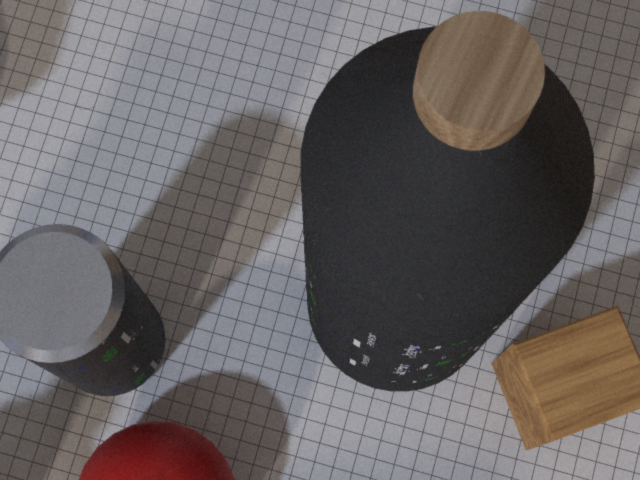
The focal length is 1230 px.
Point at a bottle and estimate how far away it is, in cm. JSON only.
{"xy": [437, 196], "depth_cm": 32.2}
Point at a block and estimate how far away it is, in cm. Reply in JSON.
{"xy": [570, 377], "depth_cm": 51.8}
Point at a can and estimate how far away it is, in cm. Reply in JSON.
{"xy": [77, 311], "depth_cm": 45.6}
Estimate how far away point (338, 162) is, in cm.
34.6
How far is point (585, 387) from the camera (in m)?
0.517
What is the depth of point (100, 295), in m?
0.458
